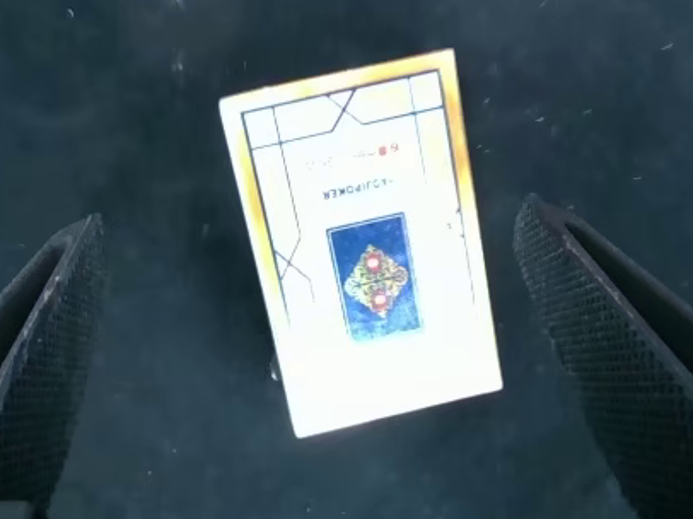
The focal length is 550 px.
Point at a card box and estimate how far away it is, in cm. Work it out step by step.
Position in the image: (364, 243)
Opposite edges: (334, 73), (410, 409)
Size in the image = √((410 - 334)² + (409 - 73)²) = 344 px
Actual size ≈ 9.2 cm
Distance = focal length × actual size / size in the image = 550 × 9.2 / 344 = 14.7 cm
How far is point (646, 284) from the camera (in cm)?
8.7
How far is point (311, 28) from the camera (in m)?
0.147
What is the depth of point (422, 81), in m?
0.136
